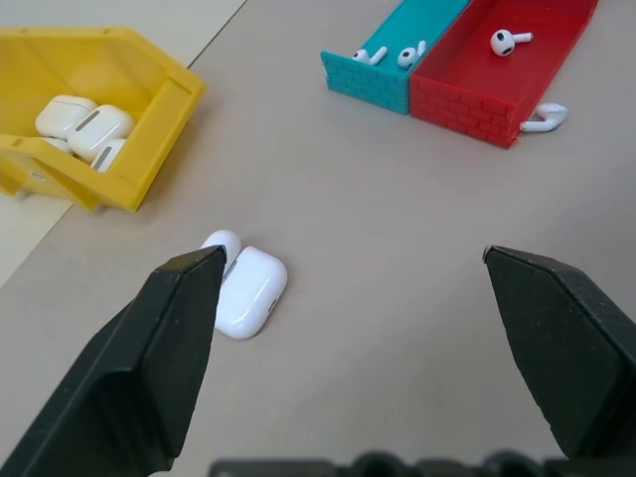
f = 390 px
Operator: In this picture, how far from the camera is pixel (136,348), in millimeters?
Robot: Approx. 59 millimeters.
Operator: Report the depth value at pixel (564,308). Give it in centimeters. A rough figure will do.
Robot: Approx. 7 centimeters.
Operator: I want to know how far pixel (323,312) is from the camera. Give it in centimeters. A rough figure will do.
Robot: Approx. 22 centimeters.
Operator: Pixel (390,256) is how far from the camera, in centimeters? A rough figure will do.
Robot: Approx. 23 centimeters.
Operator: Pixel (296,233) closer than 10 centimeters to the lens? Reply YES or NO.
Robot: NO.
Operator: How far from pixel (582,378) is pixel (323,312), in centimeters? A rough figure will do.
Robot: Approx. 16 centimeters.
